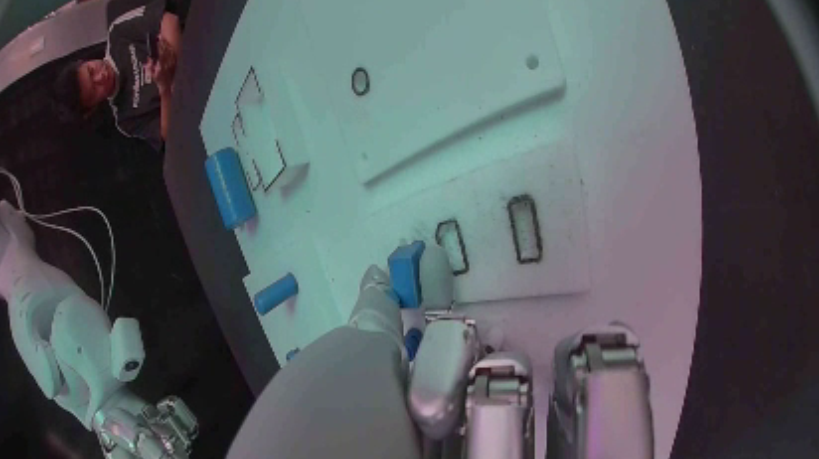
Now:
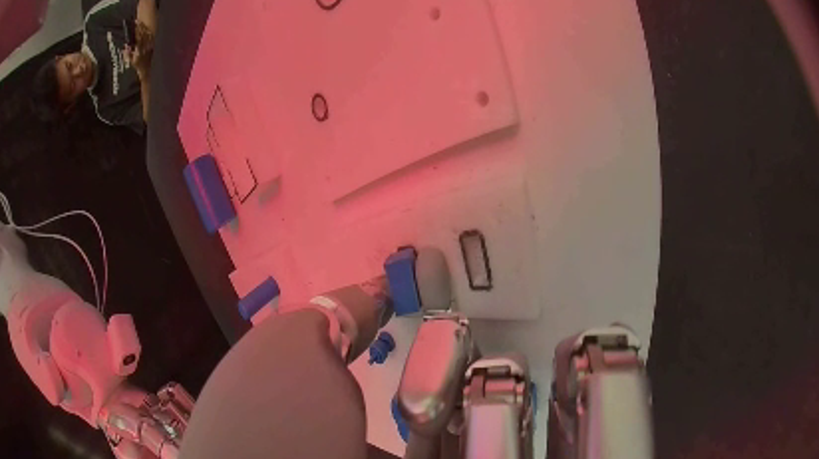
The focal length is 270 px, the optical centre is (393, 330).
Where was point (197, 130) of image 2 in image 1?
[223, 122]
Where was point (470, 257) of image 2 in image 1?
[518, 226]
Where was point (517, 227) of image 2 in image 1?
[568, 191]
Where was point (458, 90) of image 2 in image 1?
[507, 55]
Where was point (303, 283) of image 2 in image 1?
[324, 278]
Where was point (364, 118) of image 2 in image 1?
[409, 86]
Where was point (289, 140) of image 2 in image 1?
[322, 120]
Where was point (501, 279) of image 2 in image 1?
[553, 248]
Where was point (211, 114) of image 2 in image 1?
[241, 98]
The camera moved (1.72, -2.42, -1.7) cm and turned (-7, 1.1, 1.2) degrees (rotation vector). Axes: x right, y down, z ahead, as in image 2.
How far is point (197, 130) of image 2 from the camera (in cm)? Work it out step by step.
Same point in image 1: (223, 122)
Lens distortion: too large to triangulate
Estimated depth ≈ 20.2 cm
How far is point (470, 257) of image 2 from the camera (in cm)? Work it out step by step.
Same point in image 1: (518, 226)
Lens distortion: too large to triangulate
Estimated depth ≈ 12.5 cm
